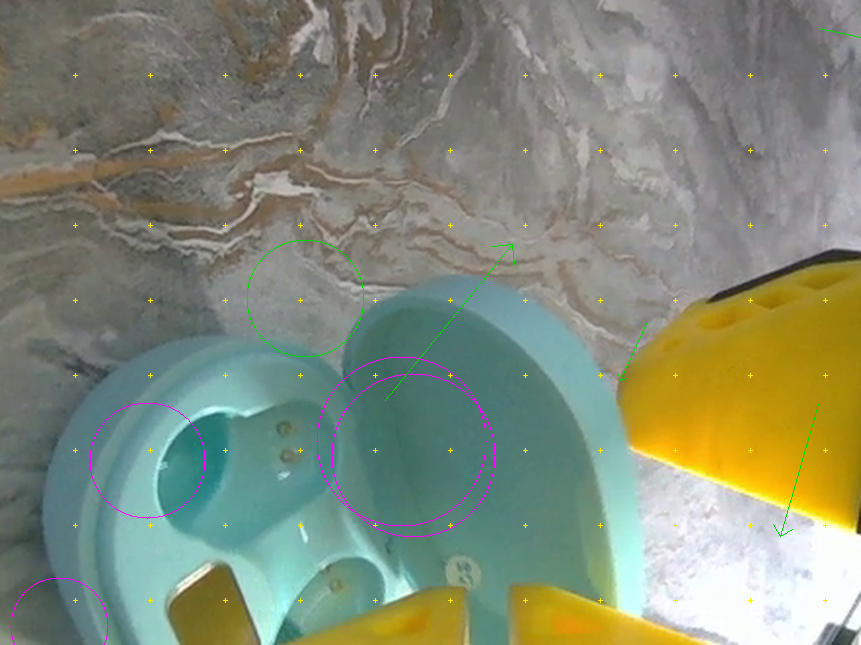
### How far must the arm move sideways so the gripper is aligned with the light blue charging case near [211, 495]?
3.2 centimetres to the left

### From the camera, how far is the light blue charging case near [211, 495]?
approximately 8.8 centimetres

